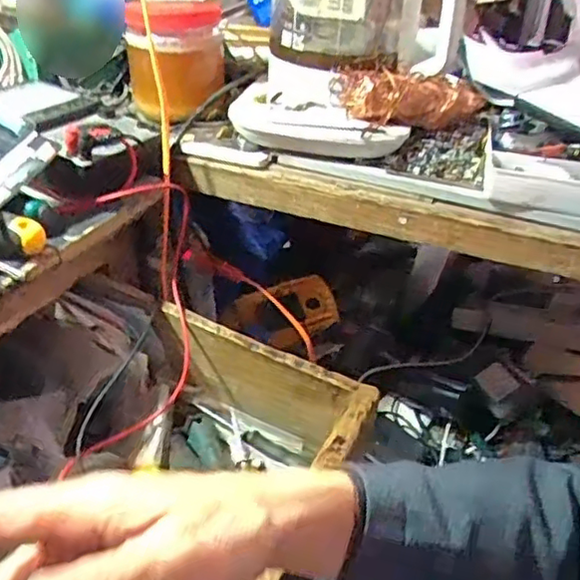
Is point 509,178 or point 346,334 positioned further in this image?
point 346,334

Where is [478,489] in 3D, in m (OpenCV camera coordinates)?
(0.109, 0.115, 0.370)

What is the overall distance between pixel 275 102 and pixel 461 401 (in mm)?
416

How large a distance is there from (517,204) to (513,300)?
403 millimetres

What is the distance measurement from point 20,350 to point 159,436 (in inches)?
5.37

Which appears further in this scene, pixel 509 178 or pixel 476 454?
pixel 476 454

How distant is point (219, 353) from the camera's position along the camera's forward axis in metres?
0.558

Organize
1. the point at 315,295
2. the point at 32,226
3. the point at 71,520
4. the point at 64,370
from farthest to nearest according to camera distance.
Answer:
1. the point at 315,295
2. the point at 64,370
3. the point at 32,226
4. the point at 71,520

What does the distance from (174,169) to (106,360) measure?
7.42 inches

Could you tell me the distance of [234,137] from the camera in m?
0.604

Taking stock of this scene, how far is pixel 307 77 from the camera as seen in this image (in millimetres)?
592

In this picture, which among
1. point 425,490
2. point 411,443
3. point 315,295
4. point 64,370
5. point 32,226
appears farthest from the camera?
point 315,295

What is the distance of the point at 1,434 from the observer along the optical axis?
487 millimetres

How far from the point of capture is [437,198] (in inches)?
21.06

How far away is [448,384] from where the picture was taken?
77.8 centimetres

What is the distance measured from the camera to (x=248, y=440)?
0.568m

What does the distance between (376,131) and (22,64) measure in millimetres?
384

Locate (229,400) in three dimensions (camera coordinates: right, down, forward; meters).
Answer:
(-0.055, 0.100, 0.584)

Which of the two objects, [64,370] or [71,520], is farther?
[64,370]

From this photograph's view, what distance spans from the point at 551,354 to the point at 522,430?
111 mm

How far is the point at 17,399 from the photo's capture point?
1.626 feet

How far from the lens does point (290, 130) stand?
560 mm

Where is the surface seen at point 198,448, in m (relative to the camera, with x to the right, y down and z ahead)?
(-0.076, 0.133, 0.540)
